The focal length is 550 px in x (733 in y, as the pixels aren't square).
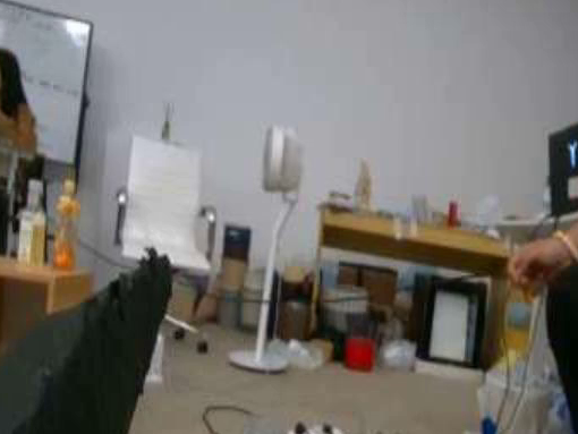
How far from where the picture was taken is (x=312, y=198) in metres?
4.851

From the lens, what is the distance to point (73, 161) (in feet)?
15.665

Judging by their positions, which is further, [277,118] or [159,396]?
[277,118]

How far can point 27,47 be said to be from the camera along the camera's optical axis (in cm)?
477.9

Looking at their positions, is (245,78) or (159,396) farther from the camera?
(245,78)

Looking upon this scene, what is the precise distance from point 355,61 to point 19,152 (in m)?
2.704

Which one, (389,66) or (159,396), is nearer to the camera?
(159,396)

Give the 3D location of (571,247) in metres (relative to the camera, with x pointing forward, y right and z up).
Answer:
(1.035, 0.558, -0.044)

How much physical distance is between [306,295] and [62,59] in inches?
99.85

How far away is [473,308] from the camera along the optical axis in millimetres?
3757

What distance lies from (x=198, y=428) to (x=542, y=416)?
1.252m

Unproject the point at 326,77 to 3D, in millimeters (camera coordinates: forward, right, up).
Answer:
(4897, 345, 900)

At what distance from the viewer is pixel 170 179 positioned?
3550mm

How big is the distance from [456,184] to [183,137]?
7.849 feet

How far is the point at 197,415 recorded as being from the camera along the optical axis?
7.076 ft

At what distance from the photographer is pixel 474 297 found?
376.1 cm

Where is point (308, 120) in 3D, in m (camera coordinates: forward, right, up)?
(4.877, 0.187, 0.617)

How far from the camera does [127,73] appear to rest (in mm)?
4911

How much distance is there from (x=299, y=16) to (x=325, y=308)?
6.860 ft

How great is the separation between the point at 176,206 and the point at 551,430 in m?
2.352

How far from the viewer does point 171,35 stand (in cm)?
491.6
